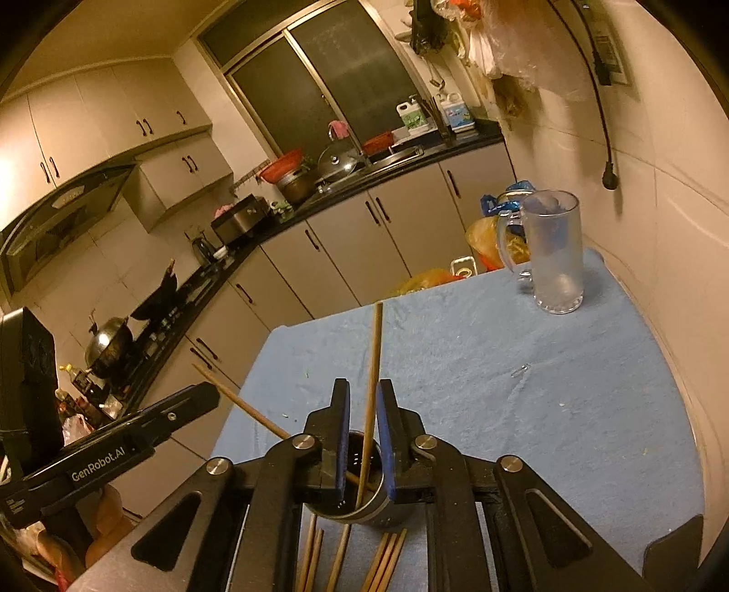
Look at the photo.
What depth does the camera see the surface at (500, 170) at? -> ~1.04 meters.
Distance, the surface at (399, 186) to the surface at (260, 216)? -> ~0.84 meters.
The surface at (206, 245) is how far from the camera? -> ~1.61 meters.
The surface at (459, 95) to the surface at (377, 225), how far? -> ~0.92 meters.
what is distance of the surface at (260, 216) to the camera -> ~1.51 meters.
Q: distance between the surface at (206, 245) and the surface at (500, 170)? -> ~1.76 meters.
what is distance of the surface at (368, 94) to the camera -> ~1.38 meters.
